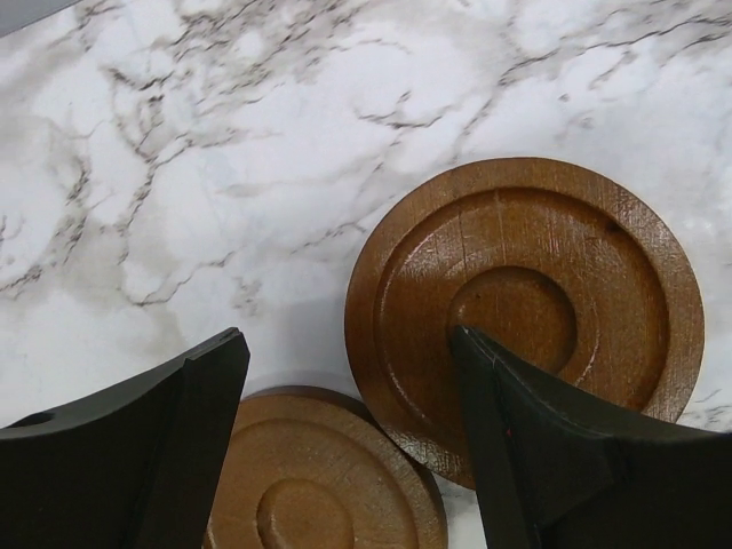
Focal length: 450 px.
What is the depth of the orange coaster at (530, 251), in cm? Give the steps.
Physical span ~ 10.7 cm
Edge pixels: (351, 364), (684, 255)
Span in the image = sqrt((684 - 351)**2 + (364 - 255)**2) = 350 px
Depth = focal length * physical span / span in the image = 450 * 10.7 / 350 = 13.8 cm
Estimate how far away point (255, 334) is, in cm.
17.9
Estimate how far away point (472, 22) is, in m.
0.15
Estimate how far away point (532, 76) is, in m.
0.14
